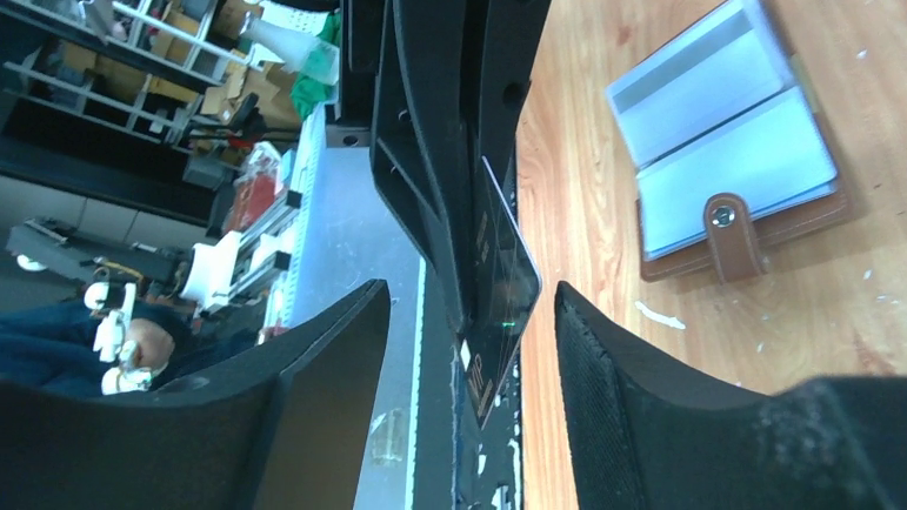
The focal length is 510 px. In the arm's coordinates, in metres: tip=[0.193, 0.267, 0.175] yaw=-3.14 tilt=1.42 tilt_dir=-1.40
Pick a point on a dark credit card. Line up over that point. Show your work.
Dark credit card: pixel (507, 286)
Where the gripper would land: (504, 303)
Gap right in the picture ≈ 0.003 m
Gap up in the picture ≈ 0.004 m
Picture right, in the arm's axes = (cos(yaw), sin(yaw)) = (cos(-3.14), sin(-3.14)) = (-1.000, -0.002)
Picture up, in the arm's axes = (-sin(yaw), cos(yaw)) = (0.002, -1.000)
Move = gap right · picture right + gap up · picture up = 0.003 · (-1.000, -0.002) + 0.004 · (0.002, -1.000) = (-0.003, -0.004) m
Target = tip + move = (0.193, 0.267) + (-0.003, -0.004) = (0.190, 0.263) m
Distance to move = √((-0.003)² + (-0.004)²) = 0.005 m
Lined up before the move (within 0.02 m)? 0.005 < 0.02, so yes
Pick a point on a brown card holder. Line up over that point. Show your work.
Brown card holder: pixel (728, 250)
Where the gripper would land: (504, 303)
Gap right in the picture ≈ 0.029 m
Gap up in the picture ≈ 0.045 m
Picture right, in the arm's axes = (cos(yaw), sin(yaw)) = (cos(-3.14), sin(-3.14)) = (-1.000, -0.002)
Picture up, in the arm's axes = (-sin(yaw), cos(yaw)) = (0.002, -1.000)
Move = gap right · picture right + gap up · picture up = 0.029 · (-1.000, -0.002) + 0.045 · (0.002, -1.000) = (-0.029, -0.045) m
Target = tip + move = (0.193, 0.267) + (-0.029, -0.045) = (0.164, 0.222) m
Distance to move = √((-0.029)² + (-0.045)²) = 0.054 m
Lined up before the move (within 0.02 m)? 0.054 ≥ 0.02, so no
